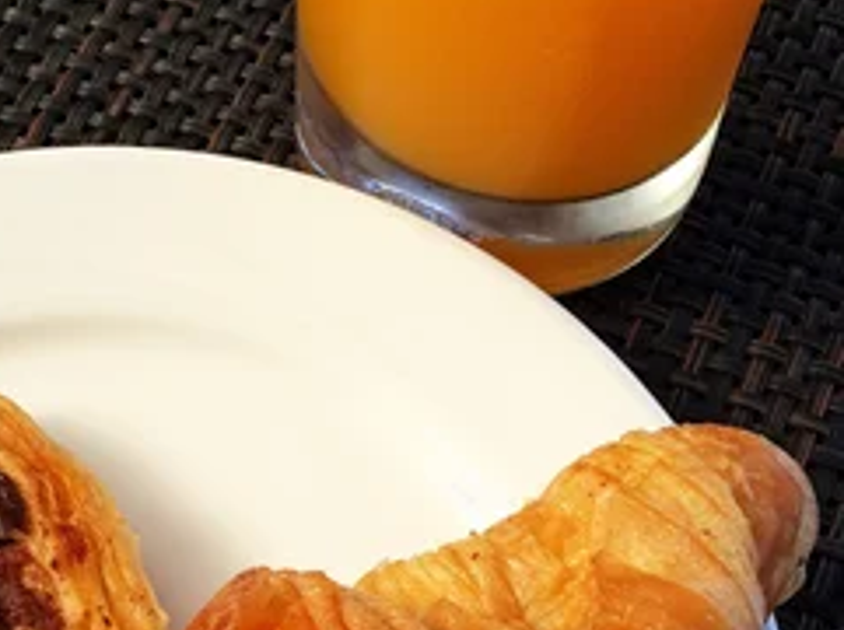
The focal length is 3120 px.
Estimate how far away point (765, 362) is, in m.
0.492
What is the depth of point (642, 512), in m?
0.402
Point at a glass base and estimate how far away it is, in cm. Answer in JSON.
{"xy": [506, 218], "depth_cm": 48.0}
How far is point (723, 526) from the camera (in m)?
0.402
